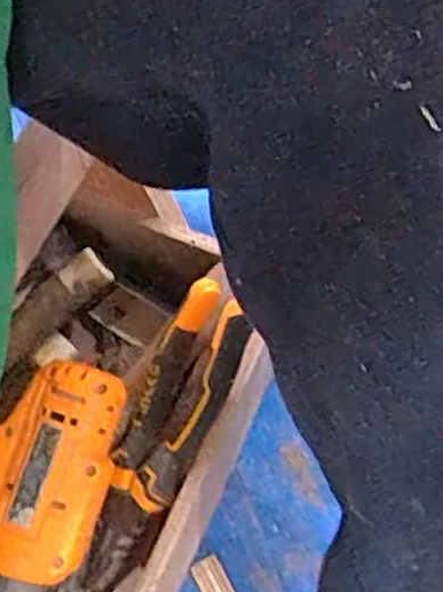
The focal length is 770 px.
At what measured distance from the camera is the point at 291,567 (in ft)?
1.612

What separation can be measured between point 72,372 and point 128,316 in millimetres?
131

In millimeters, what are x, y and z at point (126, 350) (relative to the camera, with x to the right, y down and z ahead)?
(-66, 38, 536)

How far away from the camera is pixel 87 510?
417mm

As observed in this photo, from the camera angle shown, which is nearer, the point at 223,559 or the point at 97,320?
the point at 223,559

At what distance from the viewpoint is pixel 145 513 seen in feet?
1.446

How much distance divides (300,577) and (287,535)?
27 millimetres

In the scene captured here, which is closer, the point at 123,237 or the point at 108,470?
the point at 108,470

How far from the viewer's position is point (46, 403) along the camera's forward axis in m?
0.418

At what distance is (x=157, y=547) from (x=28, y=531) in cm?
7.0

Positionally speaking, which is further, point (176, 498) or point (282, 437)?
point (282, 437)

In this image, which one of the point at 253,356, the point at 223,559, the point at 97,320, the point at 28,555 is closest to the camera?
the point at 28,555

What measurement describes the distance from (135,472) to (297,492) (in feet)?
0.405

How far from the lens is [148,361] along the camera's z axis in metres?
0.457

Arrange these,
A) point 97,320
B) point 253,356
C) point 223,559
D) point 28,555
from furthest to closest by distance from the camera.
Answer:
point 97,320
point 223,559
point 253,356
point 28,555

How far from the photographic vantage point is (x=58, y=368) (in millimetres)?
424

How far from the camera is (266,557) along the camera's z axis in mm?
495

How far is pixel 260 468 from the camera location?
1.690ft

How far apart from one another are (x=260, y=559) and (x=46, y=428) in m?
0.173

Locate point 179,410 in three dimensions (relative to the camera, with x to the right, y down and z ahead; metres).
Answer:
(-0.025, 0.067, 0.454)

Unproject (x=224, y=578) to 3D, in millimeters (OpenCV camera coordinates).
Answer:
(2, 179, 488)

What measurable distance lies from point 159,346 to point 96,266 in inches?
2.89

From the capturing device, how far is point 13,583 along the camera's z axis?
40.5 centimetres
